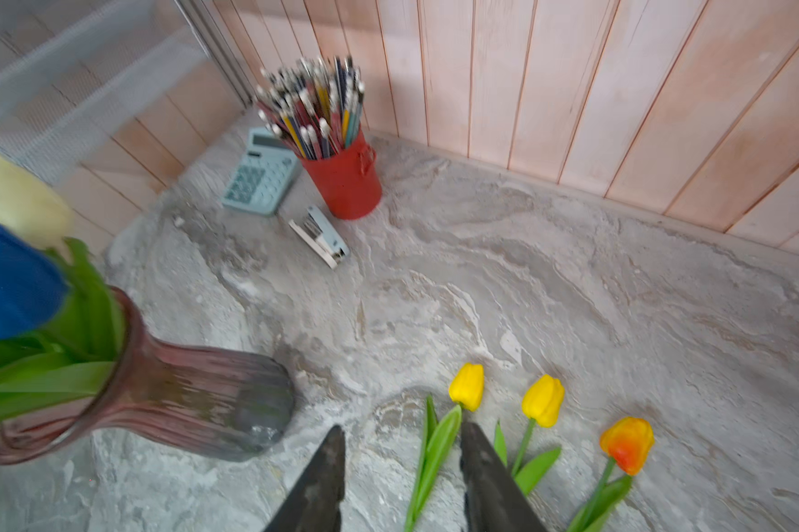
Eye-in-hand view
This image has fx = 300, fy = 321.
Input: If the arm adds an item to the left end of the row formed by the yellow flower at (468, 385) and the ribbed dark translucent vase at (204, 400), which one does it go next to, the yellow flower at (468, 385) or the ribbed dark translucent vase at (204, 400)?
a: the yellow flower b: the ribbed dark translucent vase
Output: b
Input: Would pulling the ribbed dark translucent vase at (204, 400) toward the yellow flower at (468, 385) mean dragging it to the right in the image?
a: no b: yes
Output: b
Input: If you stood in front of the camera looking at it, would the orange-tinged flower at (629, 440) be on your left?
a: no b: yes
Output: b
